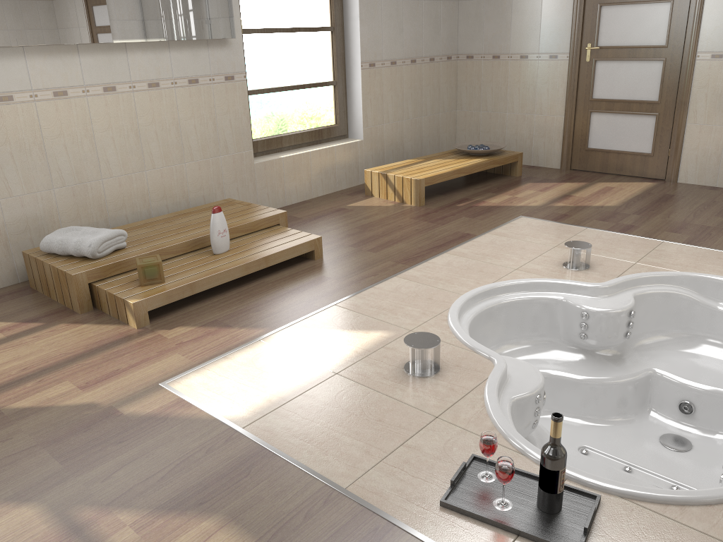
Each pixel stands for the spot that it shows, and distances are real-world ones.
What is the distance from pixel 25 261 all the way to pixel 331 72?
9.93 feet

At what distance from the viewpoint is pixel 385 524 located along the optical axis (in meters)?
1.77

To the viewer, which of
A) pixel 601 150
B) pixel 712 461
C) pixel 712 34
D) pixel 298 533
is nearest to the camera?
pixel 298 533

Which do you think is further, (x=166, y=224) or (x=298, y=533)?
(x=166, y=224)

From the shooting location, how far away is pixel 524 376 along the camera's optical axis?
260 cm

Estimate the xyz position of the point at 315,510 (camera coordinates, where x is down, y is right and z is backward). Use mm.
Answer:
(703, -136, -1837)

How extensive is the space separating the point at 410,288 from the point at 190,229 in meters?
1.42

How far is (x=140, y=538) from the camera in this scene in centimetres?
176

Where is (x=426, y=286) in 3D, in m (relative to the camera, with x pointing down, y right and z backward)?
(0.08, 0.36, -3.42)

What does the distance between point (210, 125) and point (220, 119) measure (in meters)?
0.10

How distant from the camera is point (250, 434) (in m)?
2.19

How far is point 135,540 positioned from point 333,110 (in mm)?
4421

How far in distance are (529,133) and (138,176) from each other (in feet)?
12.6

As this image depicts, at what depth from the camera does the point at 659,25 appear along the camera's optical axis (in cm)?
520

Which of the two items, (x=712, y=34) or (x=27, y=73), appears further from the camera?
(x=712, y=34)

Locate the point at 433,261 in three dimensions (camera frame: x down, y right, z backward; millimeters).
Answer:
(-58, 437, -3783)

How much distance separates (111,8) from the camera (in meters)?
3.66

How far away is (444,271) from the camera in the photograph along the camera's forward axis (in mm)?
3620

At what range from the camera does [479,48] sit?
6297 millimetres

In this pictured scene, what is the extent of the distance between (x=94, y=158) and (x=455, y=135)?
402 centimetres

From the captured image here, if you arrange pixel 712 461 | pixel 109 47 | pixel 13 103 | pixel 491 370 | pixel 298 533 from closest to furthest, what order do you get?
pixel 298 533, pixel 491 370, pixel 712 461, pixel 13 103, pixel 109 47

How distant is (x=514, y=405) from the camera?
2.45 metres

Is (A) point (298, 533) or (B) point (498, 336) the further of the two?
(B) point (498, 336)
